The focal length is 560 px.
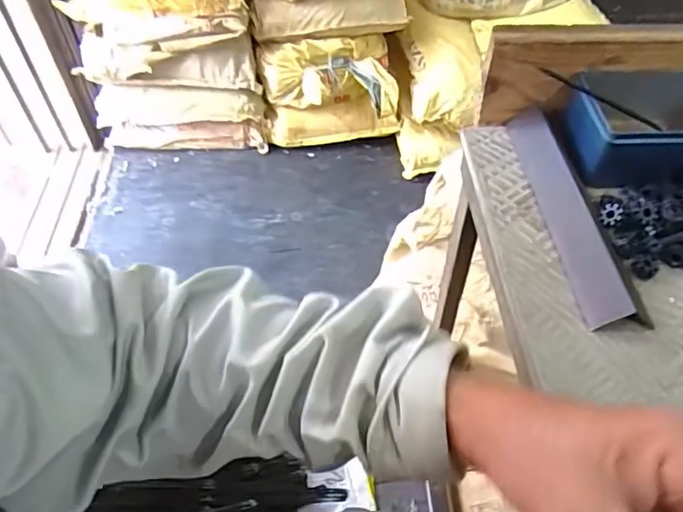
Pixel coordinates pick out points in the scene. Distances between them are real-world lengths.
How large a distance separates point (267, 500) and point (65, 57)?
4.539 feet

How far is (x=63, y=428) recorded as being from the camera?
245 millimetres

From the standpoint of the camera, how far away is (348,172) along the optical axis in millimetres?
1836

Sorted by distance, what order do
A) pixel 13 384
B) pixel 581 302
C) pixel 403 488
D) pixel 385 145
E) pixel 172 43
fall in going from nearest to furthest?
pixel 13 384 → pixel 581 302 → pixel 403 488 → pixel 172 43 → pixel 385 145

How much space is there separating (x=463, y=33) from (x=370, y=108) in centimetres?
41.6

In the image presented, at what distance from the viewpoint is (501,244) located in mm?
460

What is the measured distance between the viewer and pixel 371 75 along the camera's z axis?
1711mm

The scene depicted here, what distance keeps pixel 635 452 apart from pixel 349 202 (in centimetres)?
152.9

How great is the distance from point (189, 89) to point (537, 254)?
58.56 inches

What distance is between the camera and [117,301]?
289 mm

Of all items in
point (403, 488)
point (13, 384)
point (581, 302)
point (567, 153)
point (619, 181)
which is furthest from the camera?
point (403, 488)

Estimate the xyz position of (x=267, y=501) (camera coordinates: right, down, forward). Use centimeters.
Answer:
(-12.3, 41.2, 94.8)

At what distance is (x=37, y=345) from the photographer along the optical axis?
246mm

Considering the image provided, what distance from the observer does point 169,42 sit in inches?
63.34

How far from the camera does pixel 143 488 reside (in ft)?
3.152

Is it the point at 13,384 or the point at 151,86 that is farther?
the point at 151,86

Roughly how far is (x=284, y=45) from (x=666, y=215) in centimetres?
141.5

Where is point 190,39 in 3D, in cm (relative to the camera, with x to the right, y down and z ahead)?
(-42.4, -61.0, 160.3)

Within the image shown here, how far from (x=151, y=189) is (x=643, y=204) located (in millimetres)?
1560

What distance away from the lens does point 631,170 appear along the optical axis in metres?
0.486

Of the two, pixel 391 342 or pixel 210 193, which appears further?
pixel 210 193

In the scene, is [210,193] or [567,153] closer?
[567,153]

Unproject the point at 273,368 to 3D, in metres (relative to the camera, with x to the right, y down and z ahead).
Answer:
(-0.031, 0.052, 0.262)
